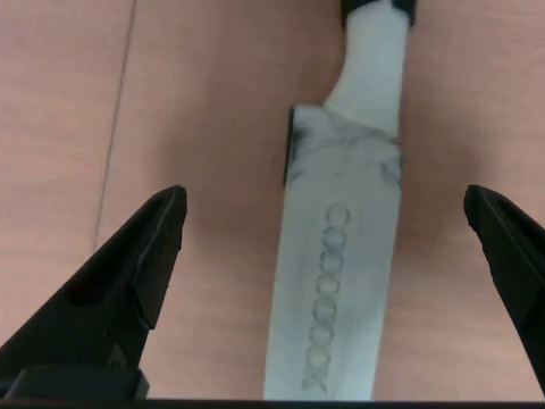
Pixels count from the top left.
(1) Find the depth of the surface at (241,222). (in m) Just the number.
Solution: 0.152
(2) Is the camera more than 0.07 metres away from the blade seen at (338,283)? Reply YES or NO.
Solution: YES.
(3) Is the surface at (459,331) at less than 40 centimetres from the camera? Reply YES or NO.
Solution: YES.
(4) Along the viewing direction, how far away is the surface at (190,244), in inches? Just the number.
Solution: 6.0
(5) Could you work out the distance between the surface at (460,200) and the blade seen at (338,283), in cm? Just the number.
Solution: 6.1
